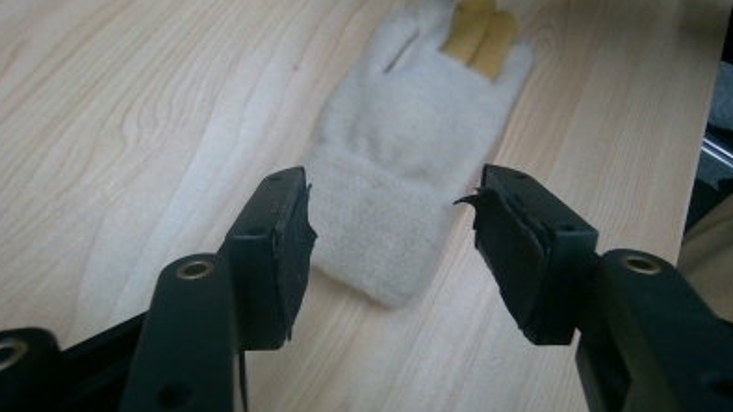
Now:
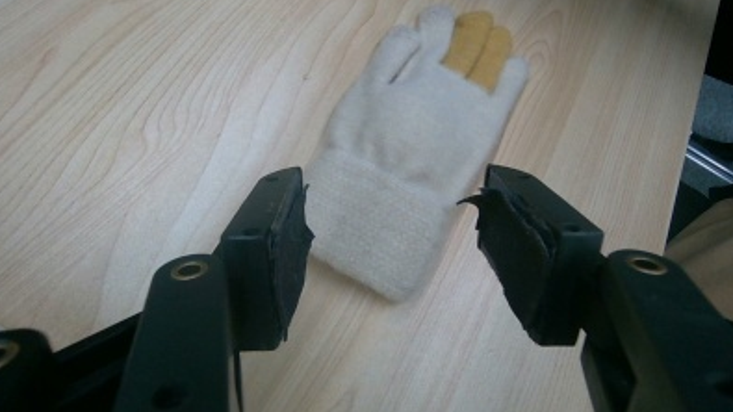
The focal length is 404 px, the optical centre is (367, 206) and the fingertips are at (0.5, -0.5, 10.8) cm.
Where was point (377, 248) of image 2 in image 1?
[372, 250]
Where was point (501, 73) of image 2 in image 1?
[505, 60]
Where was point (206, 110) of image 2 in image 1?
[190, 104]
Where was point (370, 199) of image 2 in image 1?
[363, 198]
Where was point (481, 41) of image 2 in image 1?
[483, 27]
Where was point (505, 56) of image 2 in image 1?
[509, 42]
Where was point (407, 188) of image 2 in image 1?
[404, 185]
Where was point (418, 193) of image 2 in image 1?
[416, 191]
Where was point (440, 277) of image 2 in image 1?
[440, 280]
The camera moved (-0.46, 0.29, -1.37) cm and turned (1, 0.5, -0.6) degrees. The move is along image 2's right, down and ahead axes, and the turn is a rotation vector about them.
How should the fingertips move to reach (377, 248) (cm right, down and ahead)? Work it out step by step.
In image 1: (372, 250)
Lens distortion: small
Without the rotation = (372, 250) rotated by (-1, -0.5, 0.6) degrees = (368, 257)
Shift in x = 368 - 377 = -9 px, too small to triangulate
Estimated depth: about 18.8 cm
Right of the camera = (x - centre x) * depth / focal length = (377 - 367) * 18.8 / 404 = 0.5 cm
Down from the camera = (y - centre y) * depth / focal length = (248 - 206) * 18.8 / 404 = 2.0 cm
Offset = (right, down, depth) - fingertips = (0.5, 2.0, 18.8) - (0.5, -0.5, 10.8) = (0.0, 2.5, 8.0) cm
Is that point where the fingertips would close? no
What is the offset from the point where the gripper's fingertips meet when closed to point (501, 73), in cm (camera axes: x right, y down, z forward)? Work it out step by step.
In image 1: (505, 60)
Lens distortion: small
Without the rotation = (505, 60) rotated by (-1, -0.5, 0.6) degrees = (502, 70)
Shift in y = 70 - 73 = -3 px, too small to triangulate
Estimated depth: about 25.1 cm
Right of the camera = (x - centre x) * depth / focal length = (501 - 367) * 25.1 / 404 = 8.3 cm
Down from the camera = (y - centre y) * depth / focal length = (73 - 206) * 25.1 / 404 = -8.3 cm
Offset = (right, down, depth) - fingertips = (8.3, -8.3, 25.1) - (0.5, -0.5, 10.8) = (7.8, -7.8, 14.3) cm
Is that point where the fingertips would close? no
